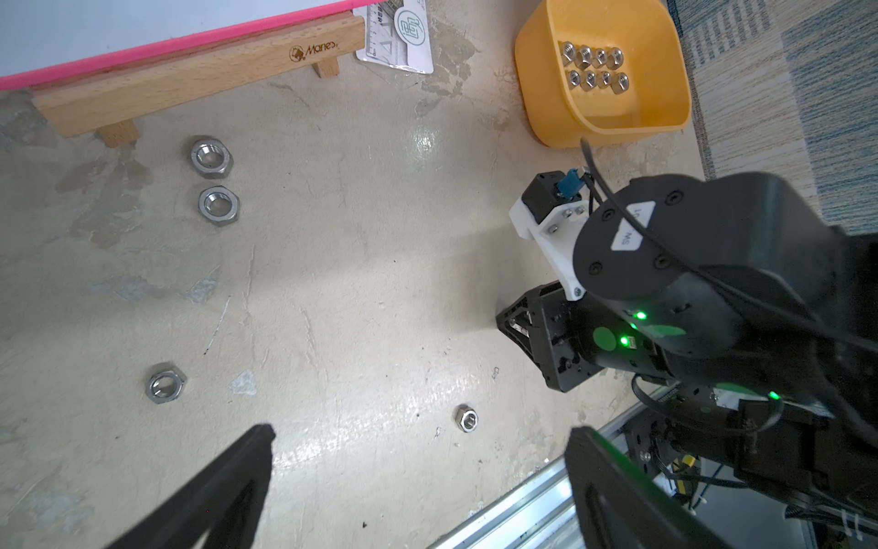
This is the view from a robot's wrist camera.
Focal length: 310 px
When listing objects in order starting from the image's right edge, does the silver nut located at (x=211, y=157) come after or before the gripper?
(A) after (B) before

(A)

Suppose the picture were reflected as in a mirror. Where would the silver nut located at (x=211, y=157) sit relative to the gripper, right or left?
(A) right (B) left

(A)

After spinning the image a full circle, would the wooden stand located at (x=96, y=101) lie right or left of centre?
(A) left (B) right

(A)

